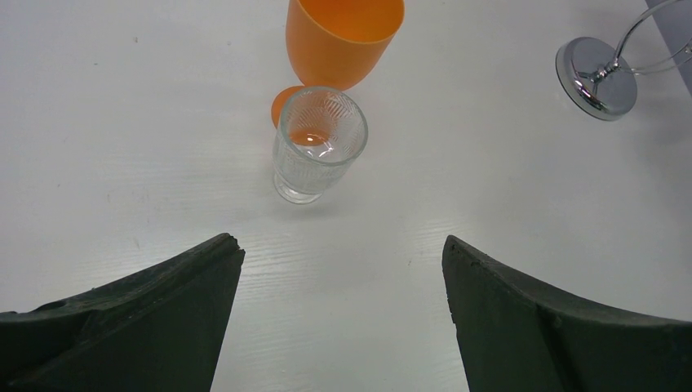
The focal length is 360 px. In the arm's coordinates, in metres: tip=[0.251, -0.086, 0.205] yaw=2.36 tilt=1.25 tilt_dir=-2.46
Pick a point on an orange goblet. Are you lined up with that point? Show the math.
Orange goblet: at (349, 22)
Going straight down, the gripper lands at: (283, 287)
Error right in the image ≈ 0.021 m
Error up in the image ≈ 0.192 m
Image right, in the arm's axes = (cos(yaw), sin(yaw)) = (cos(2.36), sin(2.36)) = (-0.710, 0.704)
Image up, in the arm's axes = (-sin(yaw), cos(yaw)) = (-0.704, -0.710)
Move = error right * image right + error up * image up = 0.021 * (-0.710, 0.704) + 0.192 * (-0.704, -0.710) = (-0.150, -0.122) m
Goal = tip + move = (0.251, -0.086) + (-0.150, -0.122) = (0.101, -0.208) m
Length of the move = sqrt((-0.150)^2 + (-0.122)^2) = 0.193 m
Lined up (within 0.02 m)? 0.193 >= 0.02, so no
